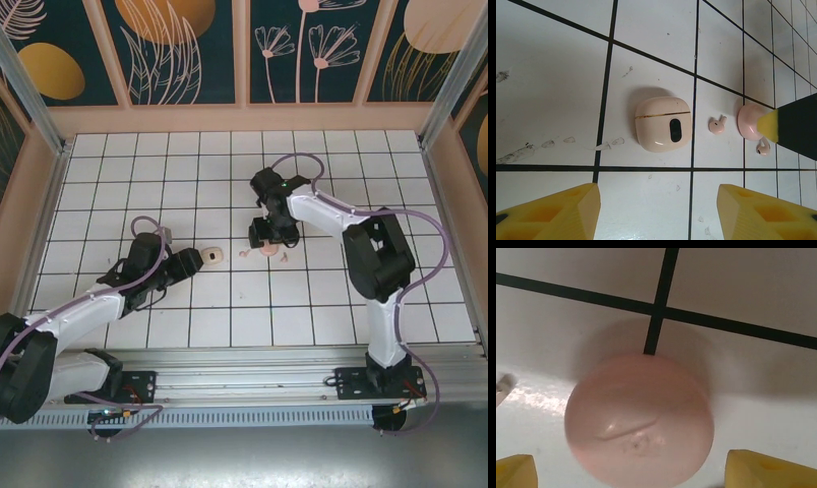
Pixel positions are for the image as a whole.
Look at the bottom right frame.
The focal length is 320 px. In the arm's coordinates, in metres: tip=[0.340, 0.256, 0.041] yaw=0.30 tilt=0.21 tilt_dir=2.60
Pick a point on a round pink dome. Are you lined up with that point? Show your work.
Round pink dome: pixel (638, 421)
Going straight down, the gripper lands at: (632, 451)
Error right in the picture ≈ 0.002 m
Error up in the picture ≈ 0.011 m
Picture right, in the arm's axes = (cos(yaw), sin(yaw)) = (cos(0.30), sin(0.30)) = (0.955, 0.296)
Picture up, in the arm's axes = (-sin(yaw), cos(yaw)) = (-0.296, 0.955)
Move = error right × picture right + error up × picture up = 0.002 × (0.955, 0.296) + 0.011 × (-0.296, 0.955) = (-0.001, 0.011) m
New position = tip + move = (0.340, 0.256) + (-0.001, 0.011) = (0.339, 0.267) m
Distance to move = √((-0.001)² + 0.011²) = 0.011 m
Lined up (within 0.02 m)? 0.011 < 0.02, so yes
